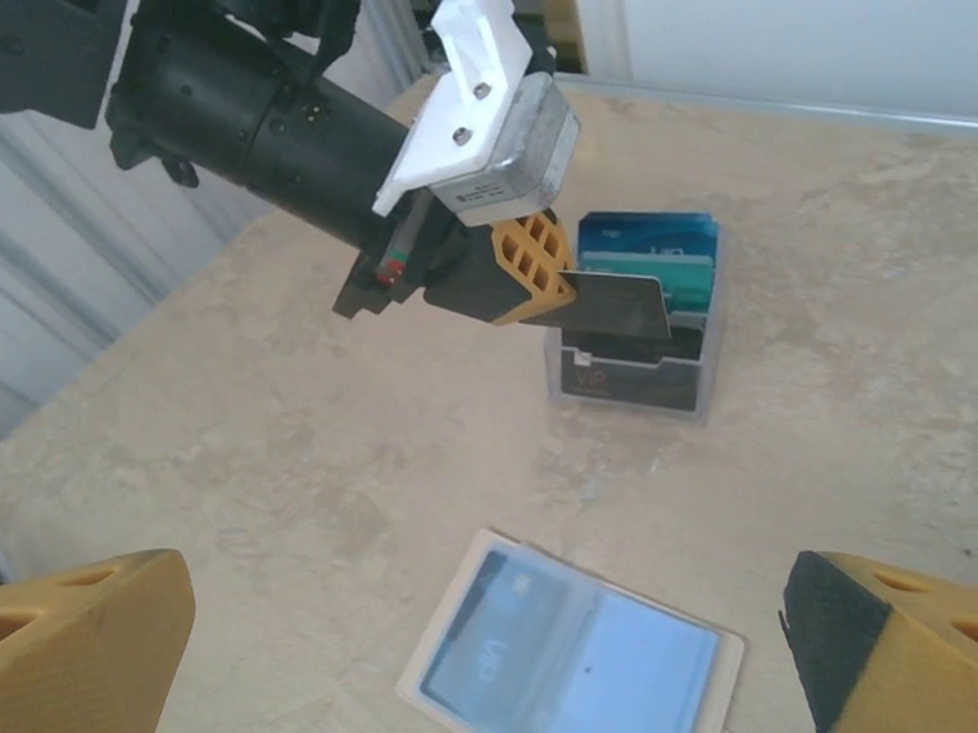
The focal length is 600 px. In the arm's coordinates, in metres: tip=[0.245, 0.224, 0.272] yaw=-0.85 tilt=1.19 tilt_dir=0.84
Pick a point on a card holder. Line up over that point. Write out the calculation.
Card holder: pixel (573, 651)
Where the gripper would land: below the image
Gap right in the image ≈ -0.028 m
Gap up in the image ≈ 0.057 m
Image right, in the arm's axes = (cos(yaw), sin(yaw)) = (cos(-0.85), sin(-0.85)) = (0.660, -0.751)
Image up, in the arm's axes = (-sin(yaw), cos(yaw)) = (0.751, 0.660)
Move = gap right * image right + gap up * image up = -0.028 * (0.660, -0.751) + 0.057 * (0.751, 0.660) = (0.024, 0.059) m
Goal = tip + move = (0.245, 0.224) + (0.024, 0.059) = (0.269, 0.283) m
Distance to move = sqrt(0.024^2 + 0.059^2) = 0.064 m
Lined up before the move (within 0.02 m)? 0.064 >= 0.02, so no
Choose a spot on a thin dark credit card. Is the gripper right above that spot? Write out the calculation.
Thin dark credit card: pixel (619, 306)
Where the gripper would land: below the image
Gap right in the image ≈ 0.028 m
Gap up in the image ≈ 0.176 m
Image right, in the arm's axes = (cos(yaw), sin(yaw)) = (cos(-0.85), sin(-0.85)) = (0.660, -0.751)
Image up, in the arm's axes = (-sin(yaw), cos(yaw)) = (0.751, 0.660)
Move = gap right * image right + gap up * image up = 0.028 * (0.660, -0.751) + 0.176 * (0.751, 0.660) = (0.151, 0.095) m
Goal = tip + move = (0.245, 0.224) + (0.151, 0.095) = (0.396, 0.319) m
Distance to move = sqrt(0.151^2 + 0.095^2) = 0.178 m
Lined up (within 0.02 m)? 0.178 >= 0.02, so no
